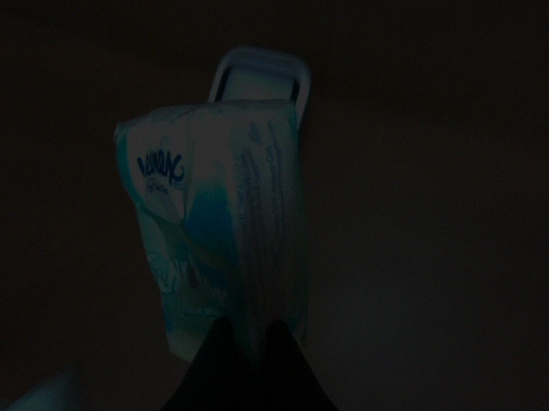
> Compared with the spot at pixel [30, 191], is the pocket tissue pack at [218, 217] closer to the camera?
yes
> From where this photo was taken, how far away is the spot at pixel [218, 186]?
It's about 3.0 inches away.
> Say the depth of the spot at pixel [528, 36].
The camera is 11.7 inches from the spot at pixel [528, 36].
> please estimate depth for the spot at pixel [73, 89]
Roughly 17.7 inches from the viewpoint.
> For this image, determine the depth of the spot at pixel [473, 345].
About 12.6 inches.
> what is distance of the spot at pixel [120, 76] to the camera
I'd say 17.6 inches.
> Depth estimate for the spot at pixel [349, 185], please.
Maybe 14.7 inches.
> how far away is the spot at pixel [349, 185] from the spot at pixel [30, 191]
roughly 14.0 inches
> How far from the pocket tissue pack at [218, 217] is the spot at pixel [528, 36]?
About 13.2 inches.
